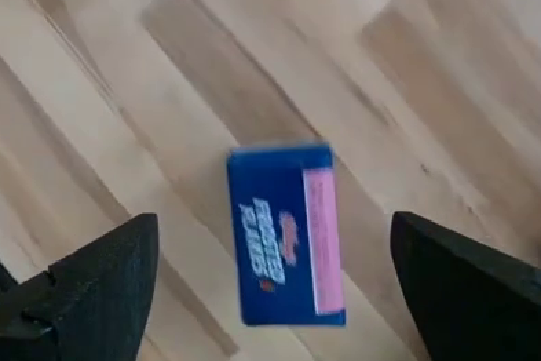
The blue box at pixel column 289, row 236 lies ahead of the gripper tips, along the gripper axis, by 5.2 centimeters.
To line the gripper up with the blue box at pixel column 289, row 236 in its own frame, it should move 0.8 centimeters to the right and 3.3 centimeters down.
